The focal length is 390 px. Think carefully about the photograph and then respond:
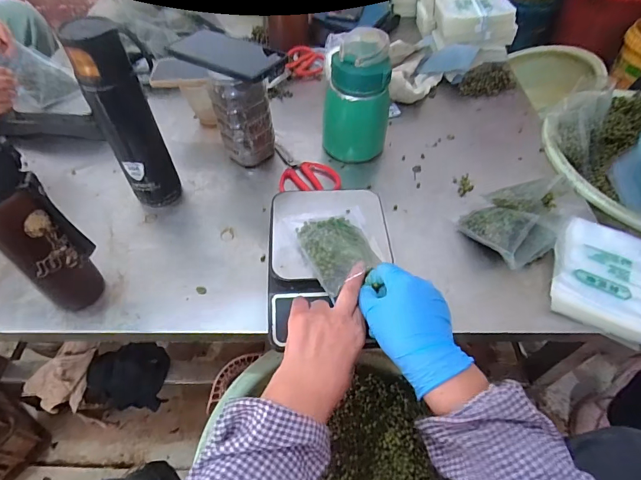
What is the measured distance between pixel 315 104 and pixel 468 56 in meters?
0.304

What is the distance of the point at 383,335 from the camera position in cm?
35.8

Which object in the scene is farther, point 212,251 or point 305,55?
point 305,55

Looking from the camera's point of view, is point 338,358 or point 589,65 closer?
point 338,358

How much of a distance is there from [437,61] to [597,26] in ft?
3.138

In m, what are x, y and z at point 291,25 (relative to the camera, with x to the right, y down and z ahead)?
(-0.063, -0.459, 0.840)

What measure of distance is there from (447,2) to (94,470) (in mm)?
1177

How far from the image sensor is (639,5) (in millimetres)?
1226

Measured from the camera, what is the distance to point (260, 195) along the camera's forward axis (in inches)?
24.02

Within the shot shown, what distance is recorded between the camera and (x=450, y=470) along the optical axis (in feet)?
0.991

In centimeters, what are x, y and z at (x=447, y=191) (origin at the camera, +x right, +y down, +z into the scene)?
(19.9, -7.5, 61.5)

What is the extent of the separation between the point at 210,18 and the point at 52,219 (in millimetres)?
709

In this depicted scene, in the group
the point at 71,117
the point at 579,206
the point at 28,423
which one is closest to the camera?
the point at 579,206

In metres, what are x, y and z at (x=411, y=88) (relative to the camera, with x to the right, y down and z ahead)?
(0.169, -0.282, 0.727)

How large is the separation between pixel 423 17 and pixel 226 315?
81.6cm

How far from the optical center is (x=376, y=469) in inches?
19.73

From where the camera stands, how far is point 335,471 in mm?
486

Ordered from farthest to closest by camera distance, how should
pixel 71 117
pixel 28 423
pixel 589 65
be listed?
pixel 589 65
pixel 28 423
pixel 71 117

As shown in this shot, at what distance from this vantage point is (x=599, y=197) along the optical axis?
0.581 m

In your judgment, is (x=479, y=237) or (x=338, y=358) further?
(x=479, y=237)

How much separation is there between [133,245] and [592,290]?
0.605 metres

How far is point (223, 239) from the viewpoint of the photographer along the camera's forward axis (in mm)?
559

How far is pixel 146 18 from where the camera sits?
83.7 cm
